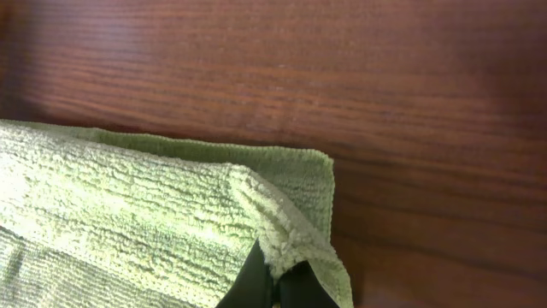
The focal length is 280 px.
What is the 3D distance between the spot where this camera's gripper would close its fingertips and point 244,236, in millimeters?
22

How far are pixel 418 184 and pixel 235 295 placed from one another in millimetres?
99

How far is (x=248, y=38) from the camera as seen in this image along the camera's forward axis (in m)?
0.17

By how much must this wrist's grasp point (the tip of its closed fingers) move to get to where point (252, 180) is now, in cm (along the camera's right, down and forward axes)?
(-0.8, -2.3, 2.2)

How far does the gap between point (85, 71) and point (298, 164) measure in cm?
17.2

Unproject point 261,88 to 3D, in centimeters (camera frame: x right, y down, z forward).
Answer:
(-0.5, -3.6, 15.5)

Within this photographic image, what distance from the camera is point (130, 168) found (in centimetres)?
13.4

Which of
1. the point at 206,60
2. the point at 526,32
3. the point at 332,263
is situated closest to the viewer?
the point at 332,263

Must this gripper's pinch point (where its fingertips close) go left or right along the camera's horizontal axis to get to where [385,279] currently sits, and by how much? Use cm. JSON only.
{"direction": "right", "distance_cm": 4.9}

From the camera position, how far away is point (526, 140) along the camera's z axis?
11.6 centimetres

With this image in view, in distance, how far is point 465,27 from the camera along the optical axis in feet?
0.44

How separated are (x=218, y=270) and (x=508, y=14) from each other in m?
0.18

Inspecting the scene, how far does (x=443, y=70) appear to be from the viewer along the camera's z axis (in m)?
0.13

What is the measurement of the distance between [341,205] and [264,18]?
117 millimetres

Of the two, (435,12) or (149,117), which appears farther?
(149,117)

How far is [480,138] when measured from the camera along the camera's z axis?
12.1 cm

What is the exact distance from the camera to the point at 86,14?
0.696 ft

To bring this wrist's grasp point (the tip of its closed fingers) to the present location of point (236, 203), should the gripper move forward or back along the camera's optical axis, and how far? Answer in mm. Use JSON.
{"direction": "forward", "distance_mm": 24}

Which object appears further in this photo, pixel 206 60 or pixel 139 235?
pixel 206 60

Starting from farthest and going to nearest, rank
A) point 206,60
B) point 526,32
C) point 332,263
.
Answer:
point 206,60
point 526,32
point 332,263

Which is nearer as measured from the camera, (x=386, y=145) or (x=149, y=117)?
(x=386, y=145)

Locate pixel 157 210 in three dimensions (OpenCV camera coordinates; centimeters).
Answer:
(-5.2, 2.6, 12.8)

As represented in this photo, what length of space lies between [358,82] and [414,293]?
99 millimetres

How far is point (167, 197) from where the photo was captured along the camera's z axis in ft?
0.42

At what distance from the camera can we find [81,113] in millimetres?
189

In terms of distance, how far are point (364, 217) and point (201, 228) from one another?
7.4 centimetres

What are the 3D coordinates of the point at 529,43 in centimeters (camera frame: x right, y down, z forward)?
(11.7, -5.0, 12.5)
